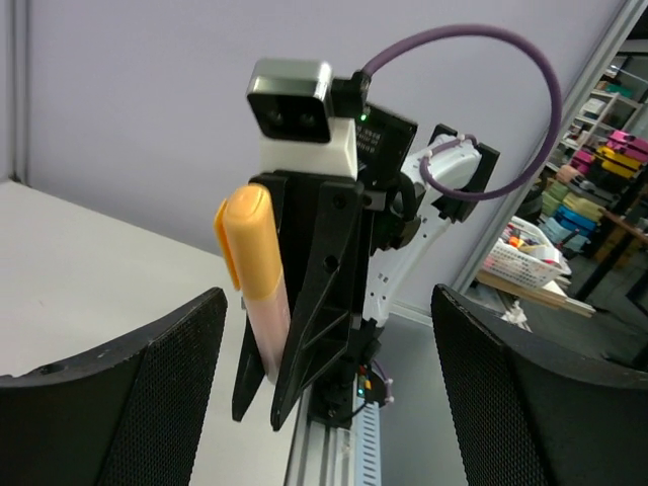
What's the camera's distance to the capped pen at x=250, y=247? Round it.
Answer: 14 centimeters
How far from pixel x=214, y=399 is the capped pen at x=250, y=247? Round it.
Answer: 50 centimeters
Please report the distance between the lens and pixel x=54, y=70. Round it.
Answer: 79 centimeters
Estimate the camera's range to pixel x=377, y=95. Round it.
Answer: 76 centimeters
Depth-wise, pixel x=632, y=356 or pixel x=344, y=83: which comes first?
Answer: pixel x=344, y=83
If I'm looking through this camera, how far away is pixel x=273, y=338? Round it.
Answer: 18 centimeters
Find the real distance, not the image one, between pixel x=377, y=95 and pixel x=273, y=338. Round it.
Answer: 68 centimeters
